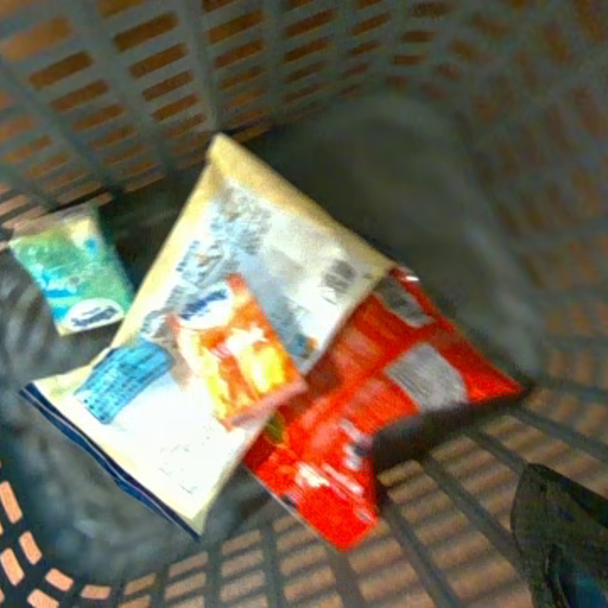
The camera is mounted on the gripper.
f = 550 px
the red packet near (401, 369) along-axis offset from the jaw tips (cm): 19.2
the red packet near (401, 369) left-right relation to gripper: right
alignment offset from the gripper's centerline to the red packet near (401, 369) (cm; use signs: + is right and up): (8.7, -9.6)
